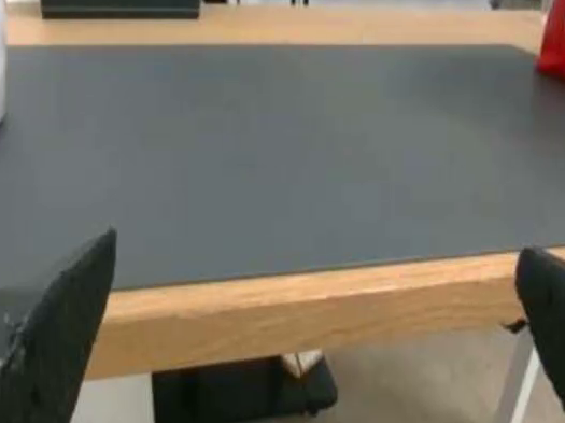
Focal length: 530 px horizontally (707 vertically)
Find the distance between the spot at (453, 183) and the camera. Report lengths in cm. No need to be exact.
35
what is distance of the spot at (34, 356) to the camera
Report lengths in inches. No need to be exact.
4
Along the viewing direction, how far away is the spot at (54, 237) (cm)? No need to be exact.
27
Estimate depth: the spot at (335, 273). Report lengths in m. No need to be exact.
0.27
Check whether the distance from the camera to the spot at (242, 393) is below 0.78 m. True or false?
False.
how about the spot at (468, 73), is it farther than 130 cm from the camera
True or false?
False.
